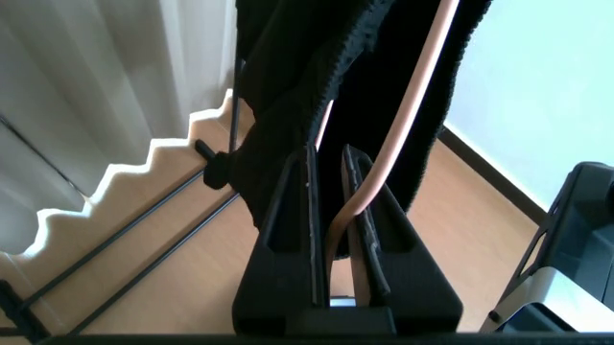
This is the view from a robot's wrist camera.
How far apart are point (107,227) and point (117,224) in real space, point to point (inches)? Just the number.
1.2
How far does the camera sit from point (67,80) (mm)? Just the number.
696
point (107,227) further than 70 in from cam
no
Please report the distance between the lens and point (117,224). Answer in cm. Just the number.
108.0
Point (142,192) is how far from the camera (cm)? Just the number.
115.3
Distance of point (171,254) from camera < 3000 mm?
yes
